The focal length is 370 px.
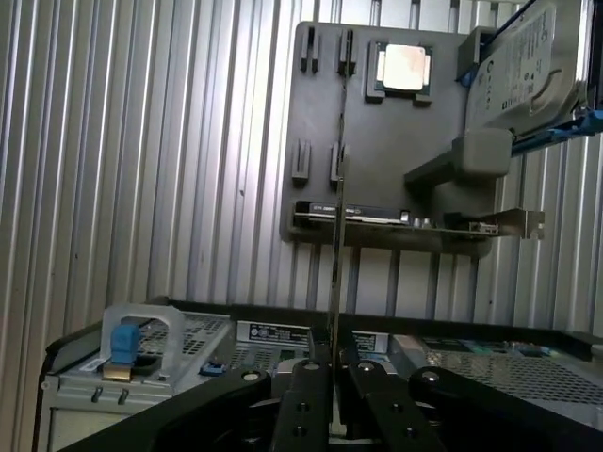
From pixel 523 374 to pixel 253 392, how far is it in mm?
253

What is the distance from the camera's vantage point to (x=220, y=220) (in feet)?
1.207

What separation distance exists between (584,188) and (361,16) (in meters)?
0.283

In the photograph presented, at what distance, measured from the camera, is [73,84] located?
0.365 m

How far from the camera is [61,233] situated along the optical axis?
365 mm

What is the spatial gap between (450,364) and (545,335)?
0.465 ft

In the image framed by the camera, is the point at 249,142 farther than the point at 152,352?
Yes

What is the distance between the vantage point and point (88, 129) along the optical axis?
36.5 cm

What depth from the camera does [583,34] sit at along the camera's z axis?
21.3 cm

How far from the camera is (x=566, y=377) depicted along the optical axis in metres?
0.268

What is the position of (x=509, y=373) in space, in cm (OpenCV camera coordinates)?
(15.2, 10.4, 26.7)

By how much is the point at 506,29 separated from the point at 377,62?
4.21 inches

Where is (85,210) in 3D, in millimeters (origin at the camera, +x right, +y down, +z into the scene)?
(-213, -20, 364)

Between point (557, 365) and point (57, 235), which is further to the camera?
point (57, 235)

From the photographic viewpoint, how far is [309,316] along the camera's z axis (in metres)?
0.351

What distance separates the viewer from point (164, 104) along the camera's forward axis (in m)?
0.367

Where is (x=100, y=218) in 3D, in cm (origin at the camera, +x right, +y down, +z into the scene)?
(-19.8, -1.1, 36.4)

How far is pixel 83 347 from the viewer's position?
22.4 centimetres

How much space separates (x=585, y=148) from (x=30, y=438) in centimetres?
62.5

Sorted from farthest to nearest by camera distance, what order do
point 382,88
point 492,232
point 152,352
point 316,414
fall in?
1. point 382,88
2. point 492,232
3. point 152,352
4. point 316,414

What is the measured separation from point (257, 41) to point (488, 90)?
222 millimetres

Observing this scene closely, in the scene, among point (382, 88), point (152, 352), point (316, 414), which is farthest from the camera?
point (382, 88)

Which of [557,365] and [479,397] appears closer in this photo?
[479,397]
